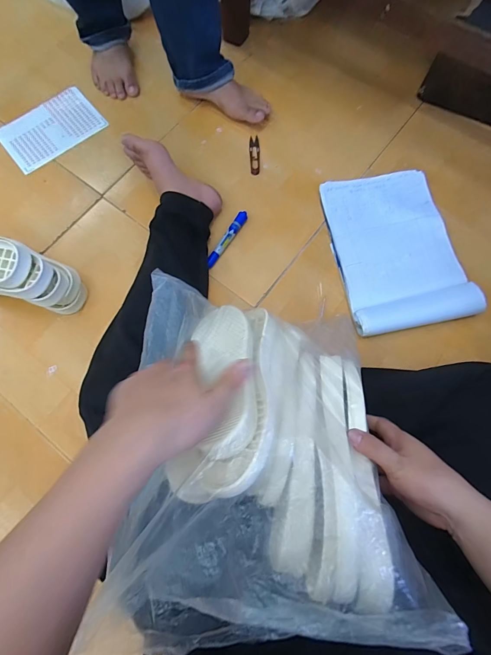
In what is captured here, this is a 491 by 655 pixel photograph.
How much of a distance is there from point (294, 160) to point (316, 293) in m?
0.300

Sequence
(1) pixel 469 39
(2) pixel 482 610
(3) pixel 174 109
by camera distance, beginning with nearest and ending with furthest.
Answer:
(2) pixel 482 610
(1) pixel 469 39
(3) pixel 174 109

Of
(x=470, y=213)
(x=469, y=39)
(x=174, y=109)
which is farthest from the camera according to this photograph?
(x=174, y=109)

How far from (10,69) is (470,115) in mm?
1043

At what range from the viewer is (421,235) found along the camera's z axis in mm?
608

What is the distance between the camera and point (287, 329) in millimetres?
465

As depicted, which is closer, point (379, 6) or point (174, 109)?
point (379, 6)

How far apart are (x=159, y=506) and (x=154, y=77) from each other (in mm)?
877

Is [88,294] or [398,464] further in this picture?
[88,294]

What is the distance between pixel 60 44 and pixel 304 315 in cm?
84.4

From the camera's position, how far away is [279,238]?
2.056 ft

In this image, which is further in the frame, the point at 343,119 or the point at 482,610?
the point at 343,119

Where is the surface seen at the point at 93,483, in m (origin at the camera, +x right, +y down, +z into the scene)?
(-0.109, 0.112, 0.227)

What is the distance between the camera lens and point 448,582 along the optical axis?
0.333 m

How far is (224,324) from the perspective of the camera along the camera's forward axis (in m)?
0.470

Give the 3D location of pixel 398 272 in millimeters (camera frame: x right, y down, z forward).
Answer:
(286, -104, 592)

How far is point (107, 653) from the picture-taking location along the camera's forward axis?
1.430 ft

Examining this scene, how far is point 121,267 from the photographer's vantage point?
2.027 feet

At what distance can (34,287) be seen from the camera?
518mm

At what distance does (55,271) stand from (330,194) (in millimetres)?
533

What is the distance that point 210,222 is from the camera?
617 millimetres

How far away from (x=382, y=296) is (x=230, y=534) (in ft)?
1.503

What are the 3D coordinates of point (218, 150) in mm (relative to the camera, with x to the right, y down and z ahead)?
(-58, -374, 669)
